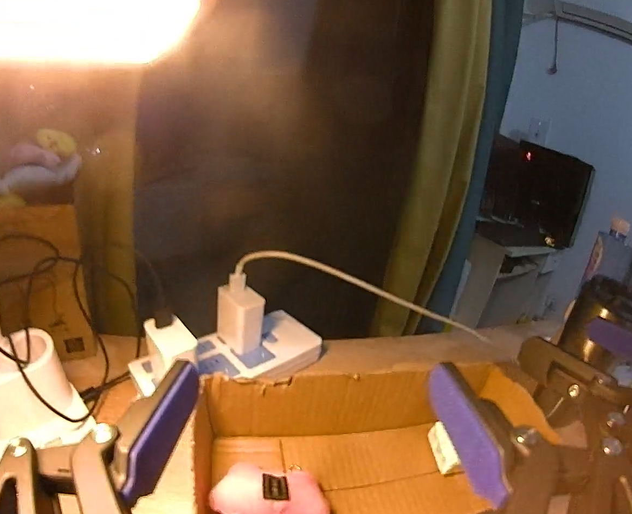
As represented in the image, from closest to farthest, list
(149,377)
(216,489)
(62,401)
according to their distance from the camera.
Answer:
(216,489) → (62,401) → (149,377)

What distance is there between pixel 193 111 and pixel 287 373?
1.679 ft

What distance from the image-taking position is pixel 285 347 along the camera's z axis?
32.5 cm

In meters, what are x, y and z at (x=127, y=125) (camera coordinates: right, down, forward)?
(-0.198, -0.143, 0.292)

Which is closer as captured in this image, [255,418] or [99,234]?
[255,418]

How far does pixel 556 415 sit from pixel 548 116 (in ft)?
6.208

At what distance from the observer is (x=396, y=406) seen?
258 mm

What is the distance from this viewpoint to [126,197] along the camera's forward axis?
1.064 ft

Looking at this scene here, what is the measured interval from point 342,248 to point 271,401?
68.6 cm

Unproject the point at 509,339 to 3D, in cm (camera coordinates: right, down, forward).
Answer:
(30.2, 12.4, 44.3)

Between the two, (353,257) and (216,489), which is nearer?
(216,489)

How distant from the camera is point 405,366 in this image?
361mm

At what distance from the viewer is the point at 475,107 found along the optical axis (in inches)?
30.15

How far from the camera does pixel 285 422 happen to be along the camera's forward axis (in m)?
0.238

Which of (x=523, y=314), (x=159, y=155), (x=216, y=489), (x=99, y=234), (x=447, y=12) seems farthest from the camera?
(x=523, y=314)

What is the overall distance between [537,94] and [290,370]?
208.2cm

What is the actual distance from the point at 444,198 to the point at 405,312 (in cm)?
33.7

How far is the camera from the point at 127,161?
1.009 feet

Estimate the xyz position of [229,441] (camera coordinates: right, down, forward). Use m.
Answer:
(-0.069, 0.145, 0.227)

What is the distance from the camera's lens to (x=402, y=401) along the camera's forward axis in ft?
0.844

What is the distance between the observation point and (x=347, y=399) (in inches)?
9.57

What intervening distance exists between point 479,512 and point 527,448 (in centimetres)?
13.1
